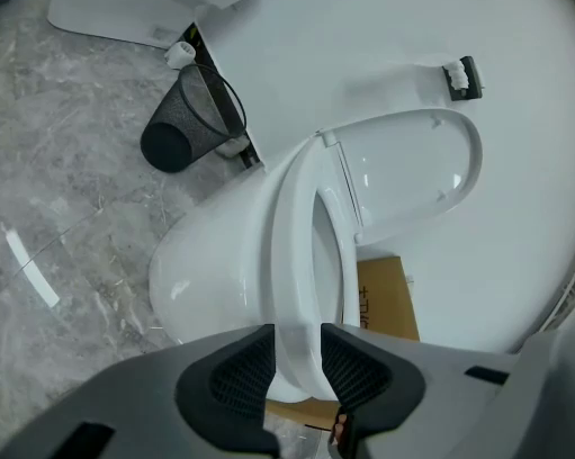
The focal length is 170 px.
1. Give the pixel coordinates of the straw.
I can't spot any straw.
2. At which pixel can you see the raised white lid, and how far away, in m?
(x=410, y=170), 0.462 m
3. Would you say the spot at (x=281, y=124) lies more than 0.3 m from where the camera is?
Yes.
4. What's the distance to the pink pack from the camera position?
No pink pack in view, so I can't say.
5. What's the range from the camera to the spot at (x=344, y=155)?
0.450 m.
